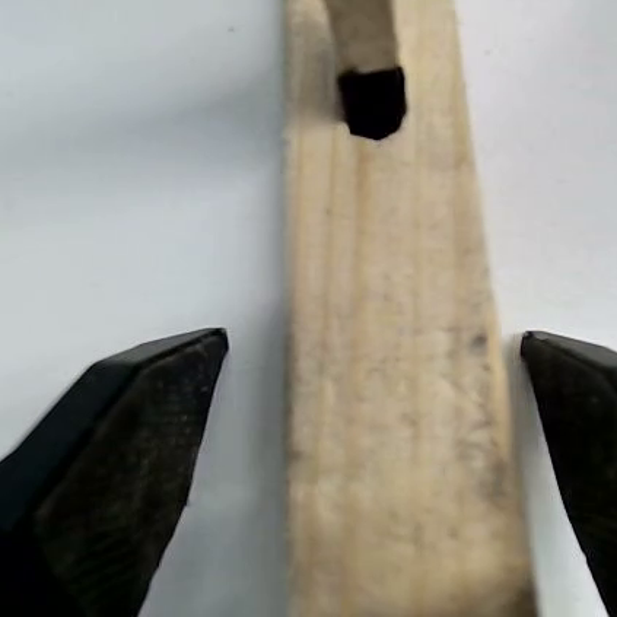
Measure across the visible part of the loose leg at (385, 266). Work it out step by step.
Real span: about 3.9 cm
Edge pixels: (290, 267), (488, 266)
Span in pixels = sqrt((488 - 290)^2 + (267 - 266)^2) = 198 px
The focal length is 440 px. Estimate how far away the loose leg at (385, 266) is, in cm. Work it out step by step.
Depth = focal length * real span / span in pixels = 440 * 3.9 / 198 = 8.7 cm
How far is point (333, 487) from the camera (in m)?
0.073
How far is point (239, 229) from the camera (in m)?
0.105
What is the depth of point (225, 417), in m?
0.095
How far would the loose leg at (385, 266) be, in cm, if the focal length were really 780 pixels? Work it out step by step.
Depth = focal length * real span / span in pixels = 780 * 3.9 / 198 = 15.4 cm
